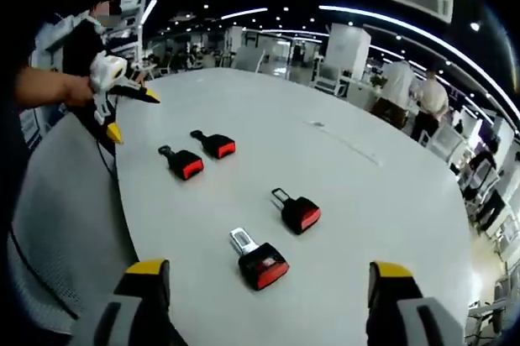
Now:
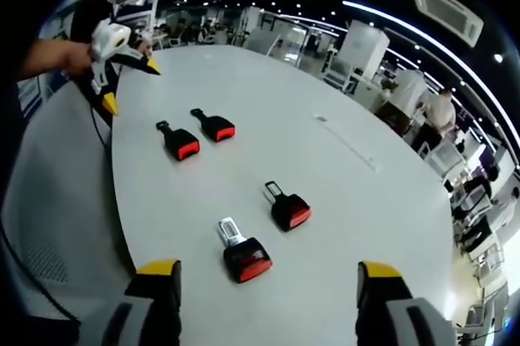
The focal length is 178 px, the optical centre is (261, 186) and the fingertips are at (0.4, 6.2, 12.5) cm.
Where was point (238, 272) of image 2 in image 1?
[255, 279]
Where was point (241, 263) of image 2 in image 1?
[257, 271]
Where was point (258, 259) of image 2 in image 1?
[273, 264]
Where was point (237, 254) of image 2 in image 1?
[251, 262]
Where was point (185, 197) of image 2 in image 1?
[194, 214]
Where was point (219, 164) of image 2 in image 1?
[224, 179]
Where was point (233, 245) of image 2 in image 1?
[247, 253]
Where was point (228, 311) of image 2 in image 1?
[248, 319]
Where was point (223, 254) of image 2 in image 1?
[238, 263]
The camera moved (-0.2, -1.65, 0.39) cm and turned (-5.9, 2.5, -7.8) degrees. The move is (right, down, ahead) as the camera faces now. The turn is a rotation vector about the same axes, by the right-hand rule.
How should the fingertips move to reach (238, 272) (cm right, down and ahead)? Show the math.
Match in image 1: (255, 279)
Lens distortion: small
With the camera's turn undone = (255, 279) rotated by (5.9, -2.5, 7.8) degrees = (237, 255)
Disparity in y = 255 − 272 = -17 px
Pixels from centre = 255 − 186 = 69 px
Depth = (focal length × move down − pixels from centre × move ahead) ÷ disparity = (178 × (-1.65) − 69 × 0.39) ÷ (-17) = (-293.7 − 26.91) ÷ (-17) = -320.61 ÷ (-17) = 18.9 cm
Right of the camera ≈ -2.7 cm
Down from the camera ≈ 10.1 cm
From the fingertips = (right, down, depth) − fingertips = (-2.7, 10.1, 18.9) − (0.4, 6.2, 12.5) = (-3.1, 3.9, 6.4) cm
Between the fingers? no
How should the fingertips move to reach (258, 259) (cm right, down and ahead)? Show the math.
Match in image 1: (273, 264)
Lens distortion: small
With the camera's turn undone = (273, 264) rotated by (5.9, -2.5, 7.8) degrees = (256, 243)
Disparity in y = 243 − 259 = -16 px
Pixels from centre = 243 − 186 = 57 px
Depth = (focal length × move down − pixels from centre × move ahead) ÷ disparity = (178 × (-1.65) − 57 × 0.39) ÷ (-16) = (-293.7 − 22.23) ÷ (-16) = -315.93 ÷ (-16) = 19.7 cm
Right of the camera ≈ -0.4 cm
Down from the camera ≈ 8.7 cm
From the fingertips = (right, down, depth) − fingertips = (-0.4, 8.7, 19.7) − (0.4, 6.2, 12.5) = (-0.8, 2.5, 7.2) cm
Between the fingers? no
